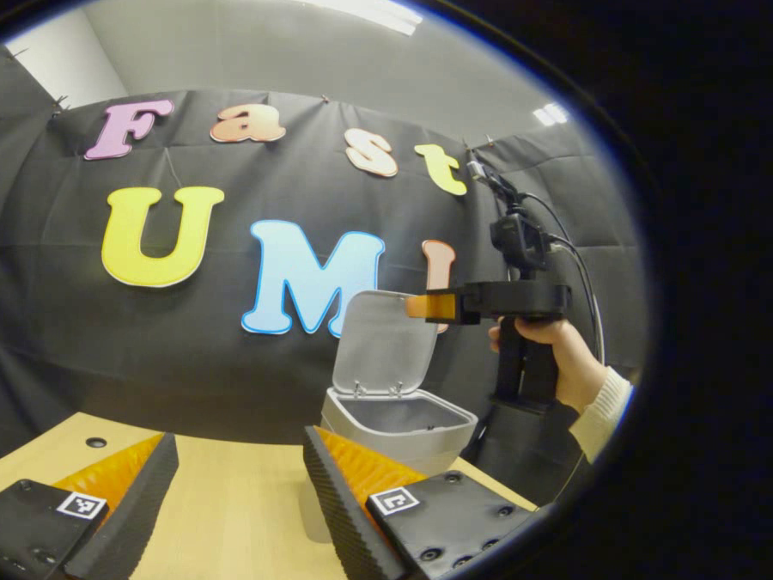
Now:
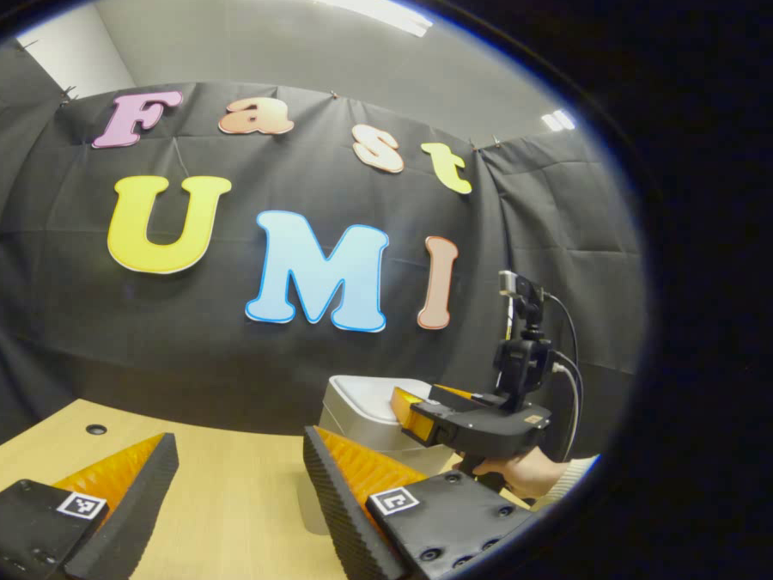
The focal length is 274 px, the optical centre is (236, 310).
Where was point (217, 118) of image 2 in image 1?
[209, 126]
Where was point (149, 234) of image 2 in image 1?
[143, 247]
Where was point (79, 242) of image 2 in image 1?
[74, 256]
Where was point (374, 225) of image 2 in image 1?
[370, 231]
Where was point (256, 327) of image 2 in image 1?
[253, 339]
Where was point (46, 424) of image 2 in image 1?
[46, 438]
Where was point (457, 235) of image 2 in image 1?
[454, 237]
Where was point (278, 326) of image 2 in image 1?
[275, 337]
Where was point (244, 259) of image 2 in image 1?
[239, 270]
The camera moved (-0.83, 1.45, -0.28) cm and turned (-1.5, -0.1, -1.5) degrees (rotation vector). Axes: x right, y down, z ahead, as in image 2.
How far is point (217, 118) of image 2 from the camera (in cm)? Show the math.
In image 1: (209, 126)
Lens distortion: too large to triangulate
Depth by eye ≈ 66.4 cm
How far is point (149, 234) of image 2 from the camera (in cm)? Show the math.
In image 1: (143, 247)
Lens distortion: too large to triangulate
Depth by eye ≈ 66.8 cm
